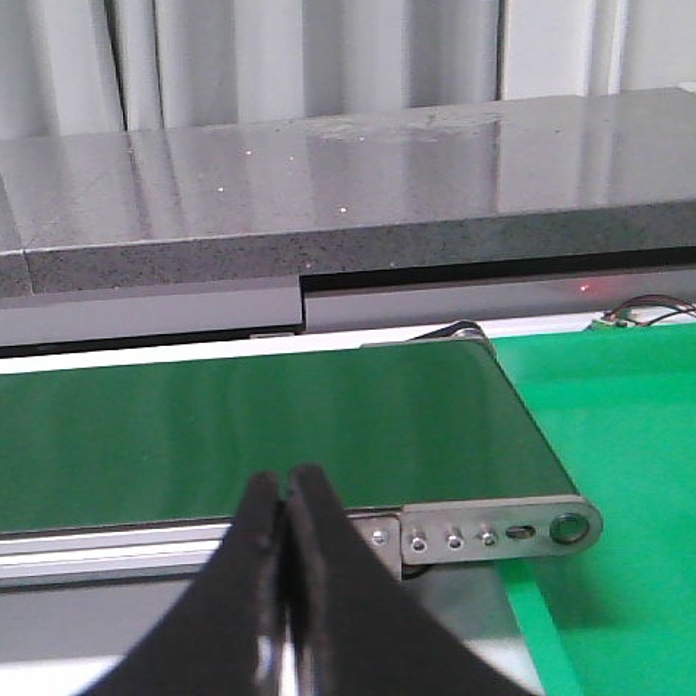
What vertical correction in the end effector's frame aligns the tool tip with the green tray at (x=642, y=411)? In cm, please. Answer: Down: 14.3 cm.
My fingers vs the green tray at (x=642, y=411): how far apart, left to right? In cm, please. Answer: Right: 22.8 cm.
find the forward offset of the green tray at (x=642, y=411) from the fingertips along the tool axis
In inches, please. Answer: 12.7 in.
